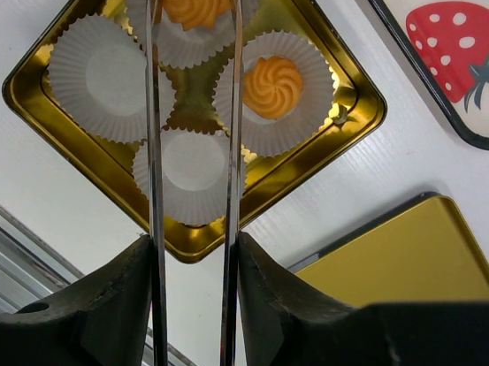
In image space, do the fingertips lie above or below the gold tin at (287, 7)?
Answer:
below
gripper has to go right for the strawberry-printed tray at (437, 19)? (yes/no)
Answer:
yes
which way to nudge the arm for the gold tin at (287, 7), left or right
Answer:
right
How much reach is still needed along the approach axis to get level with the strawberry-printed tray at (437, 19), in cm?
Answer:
14.8 cm
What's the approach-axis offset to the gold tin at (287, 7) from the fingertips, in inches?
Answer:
6.1 in
